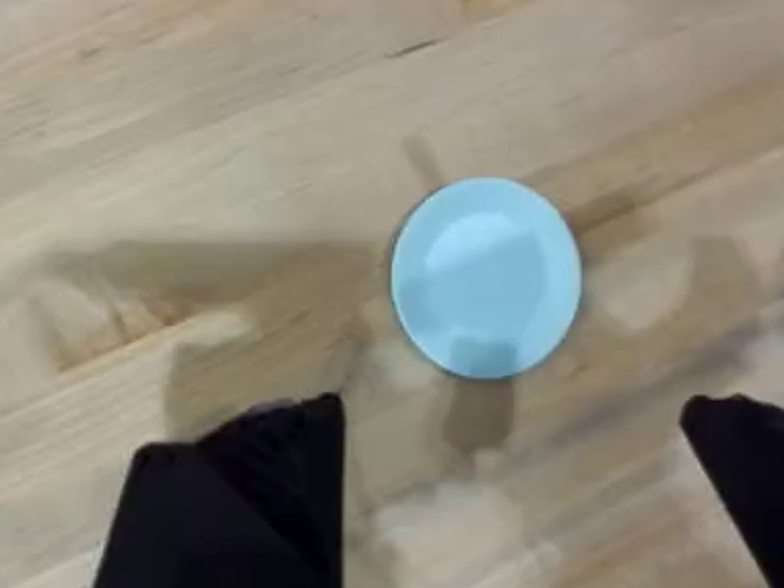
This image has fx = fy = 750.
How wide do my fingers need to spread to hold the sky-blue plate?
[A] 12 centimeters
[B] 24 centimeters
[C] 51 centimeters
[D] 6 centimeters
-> [A]
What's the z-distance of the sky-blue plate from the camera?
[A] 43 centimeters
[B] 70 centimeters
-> [A]
